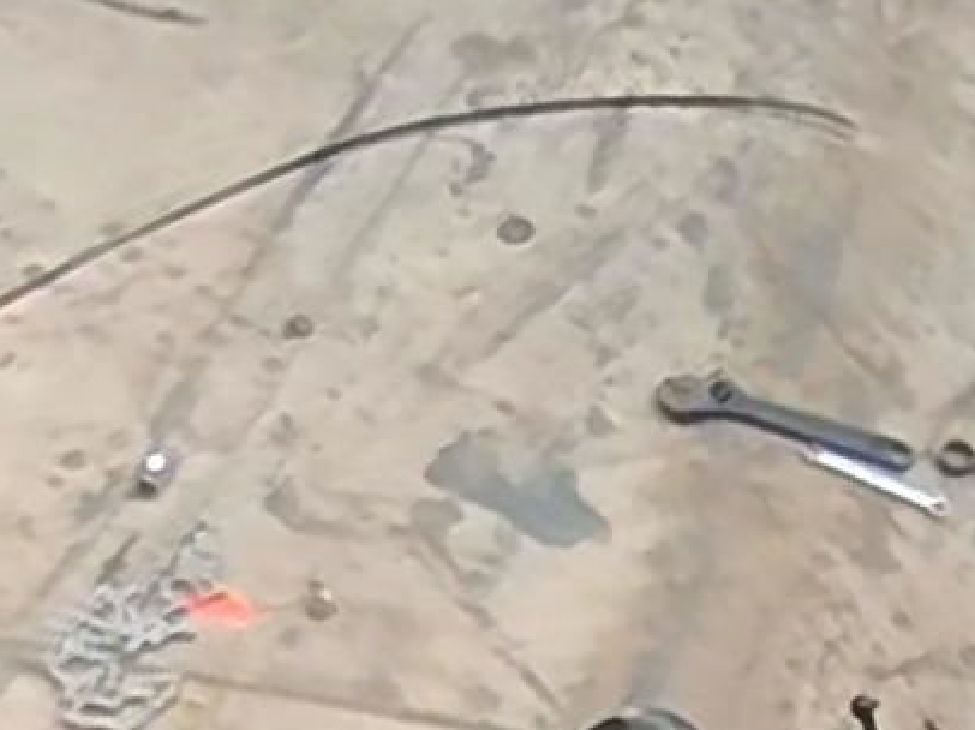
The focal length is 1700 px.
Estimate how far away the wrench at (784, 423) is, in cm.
126.8
